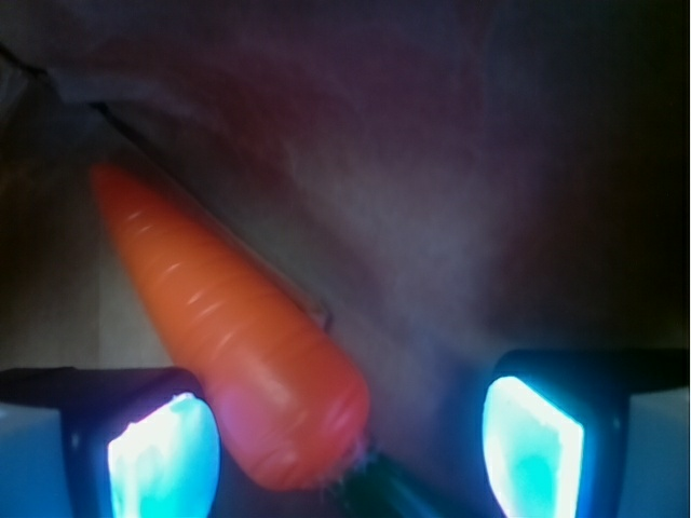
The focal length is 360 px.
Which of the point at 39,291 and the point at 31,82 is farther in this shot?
the point at 39,291

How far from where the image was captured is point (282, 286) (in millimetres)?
90

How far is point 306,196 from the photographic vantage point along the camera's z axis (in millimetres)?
87

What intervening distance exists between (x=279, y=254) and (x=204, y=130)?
3.6 centimetres

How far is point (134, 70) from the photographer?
0.232ft

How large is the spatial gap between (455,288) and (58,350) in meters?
0.105

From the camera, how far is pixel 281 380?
0.238ft

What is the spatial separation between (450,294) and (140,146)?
0.305 feet

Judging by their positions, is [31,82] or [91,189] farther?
[91,189]

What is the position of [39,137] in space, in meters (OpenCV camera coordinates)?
(-0.079, -0.035, 0.091)

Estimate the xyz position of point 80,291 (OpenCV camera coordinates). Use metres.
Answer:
(-0.068, 0.008, 0.095)

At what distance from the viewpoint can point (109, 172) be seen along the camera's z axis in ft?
0.323

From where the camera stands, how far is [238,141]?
0.086 meters

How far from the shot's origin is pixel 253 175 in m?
0.089

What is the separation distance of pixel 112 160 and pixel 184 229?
35 mm

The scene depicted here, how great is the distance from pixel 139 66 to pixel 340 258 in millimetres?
60

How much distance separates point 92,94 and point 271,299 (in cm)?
6.3

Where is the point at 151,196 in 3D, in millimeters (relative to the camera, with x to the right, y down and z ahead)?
(-48, -18, 95)

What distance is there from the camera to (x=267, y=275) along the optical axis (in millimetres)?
90

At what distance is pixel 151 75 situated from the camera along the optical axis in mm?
72
